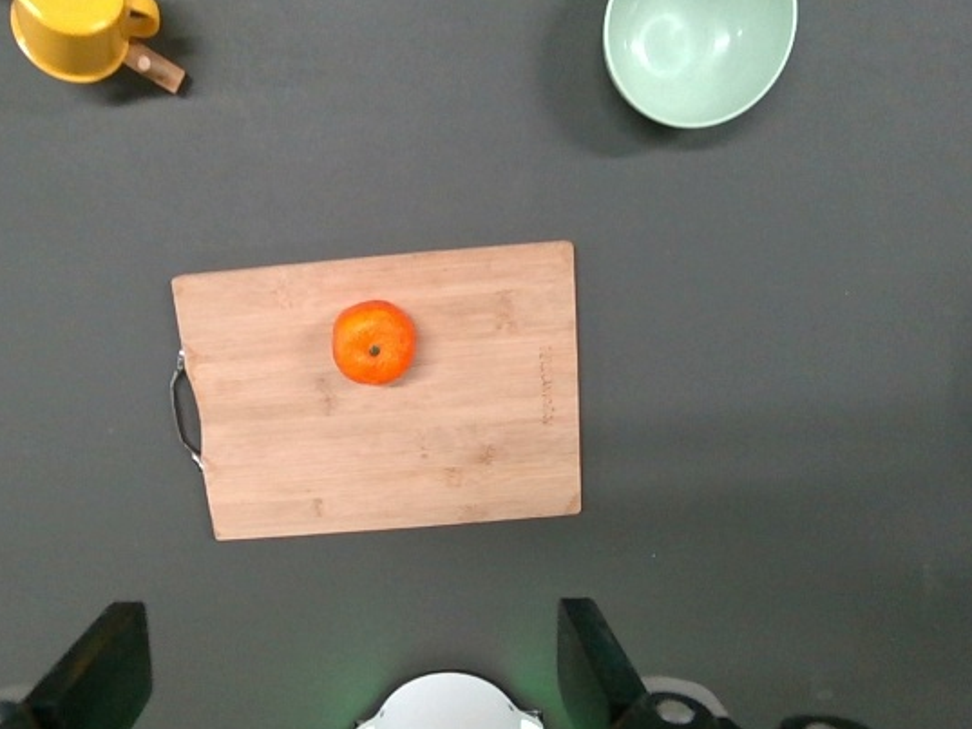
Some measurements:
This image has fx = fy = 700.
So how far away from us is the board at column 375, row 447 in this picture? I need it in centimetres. approx. 61.1 cm
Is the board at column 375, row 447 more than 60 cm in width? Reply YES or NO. NO
